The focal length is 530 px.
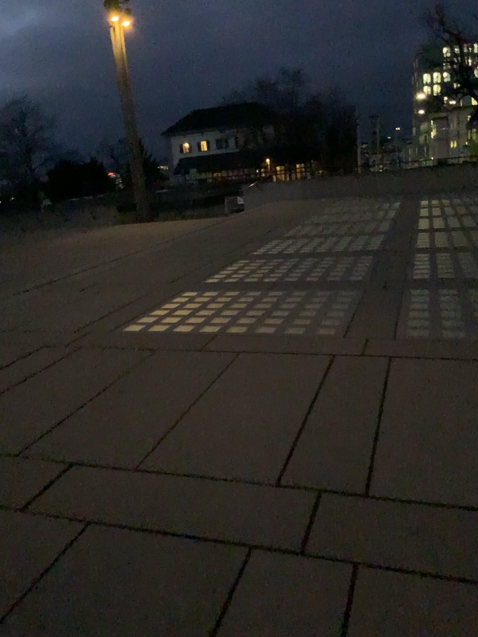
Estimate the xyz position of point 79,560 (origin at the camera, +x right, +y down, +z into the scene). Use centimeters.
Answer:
(-62, 98, 209)

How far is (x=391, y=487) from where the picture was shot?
231cm

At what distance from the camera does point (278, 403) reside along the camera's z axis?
3273 mm

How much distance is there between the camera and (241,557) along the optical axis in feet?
6.58

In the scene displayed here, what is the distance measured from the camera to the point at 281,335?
4.51 meters

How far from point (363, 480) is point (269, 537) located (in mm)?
545

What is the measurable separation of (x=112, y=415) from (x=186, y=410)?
469 mm

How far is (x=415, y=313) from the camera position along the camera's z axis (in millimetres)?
4684

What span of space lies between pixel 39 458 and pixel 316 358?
6.57ft

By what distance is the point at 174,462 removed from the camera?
2.70 meters

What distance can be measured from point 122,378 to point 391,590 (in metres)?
2.56

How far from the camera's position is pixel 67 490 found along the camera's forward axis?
2.56 metres

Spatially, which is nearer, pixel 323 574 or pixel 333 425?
pixel 323 574

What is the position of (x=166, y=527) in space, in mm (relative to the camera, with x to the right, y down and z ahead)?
(-298, 906, 2223)

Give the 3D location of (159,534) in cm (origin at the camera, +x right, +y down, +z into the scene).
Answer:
(-32, 92, 218)

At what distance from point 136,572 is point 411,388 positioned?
1.97 m

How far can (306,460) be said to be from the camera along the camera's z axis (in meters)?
2.59

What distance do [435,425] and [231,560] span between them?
1357mm

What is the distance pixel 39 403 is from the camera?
11.9 ft
